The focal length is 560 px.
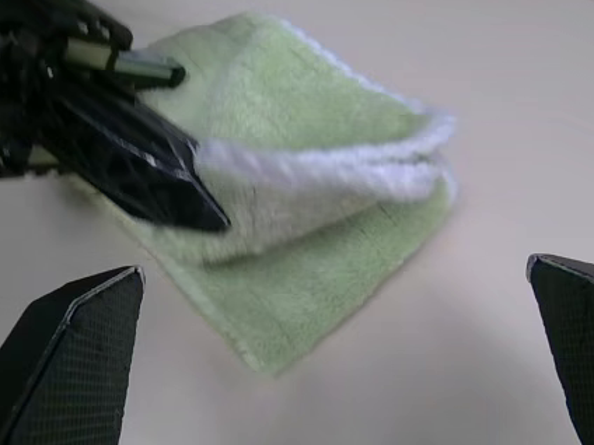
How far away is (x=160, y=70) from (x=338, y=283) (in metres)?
0.108

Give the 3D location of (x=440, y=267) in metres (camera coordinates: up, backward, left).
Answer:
(-0.020, -0.236, -0.061)

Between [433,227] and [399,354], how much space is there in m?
0.067

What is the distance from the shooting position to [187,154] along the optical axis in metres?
0.156

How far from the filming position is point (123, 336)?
9.0 cm

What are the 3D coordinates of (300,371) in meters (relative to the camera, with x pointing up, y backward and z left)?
(-0.054, -0.197, -0.001)

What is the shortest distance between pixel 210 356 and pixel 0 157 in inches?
3.78

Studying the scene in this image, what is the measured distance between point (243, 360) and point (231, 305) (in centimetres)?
2.3

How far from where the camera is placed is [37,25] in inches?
6.20

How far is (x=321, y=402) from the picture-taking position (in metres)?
0.190

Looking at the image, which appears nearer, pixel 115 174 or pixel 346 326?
pixel 115 174

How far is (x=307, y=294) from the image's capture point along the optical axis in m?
0.217

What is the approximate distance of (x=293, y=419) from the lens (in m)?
0.185

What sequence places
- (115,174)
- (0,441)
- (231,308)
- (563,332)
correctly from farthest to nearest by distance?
(231,308), (115,174), (563,332), (0,441)

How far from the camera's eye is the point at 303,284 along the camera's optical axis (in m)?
0.219

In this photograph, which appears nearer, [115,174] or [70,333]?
[70,333]

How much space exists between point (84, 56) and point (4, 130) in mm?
33

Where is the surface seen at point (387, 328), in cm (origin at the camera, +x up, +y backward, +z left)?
(-4.1, -21.2, -3.5)

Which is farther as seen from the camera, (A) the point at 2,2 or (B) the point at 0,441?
(A) the point at 2,2

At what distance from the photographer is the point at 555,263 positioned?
0.096m

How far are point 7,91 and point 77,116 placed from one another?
25 millimetres

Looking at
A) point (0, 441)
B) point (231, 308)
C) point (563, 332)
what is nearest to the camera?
point (0, 441)

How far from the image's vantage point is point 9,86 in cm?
16.1
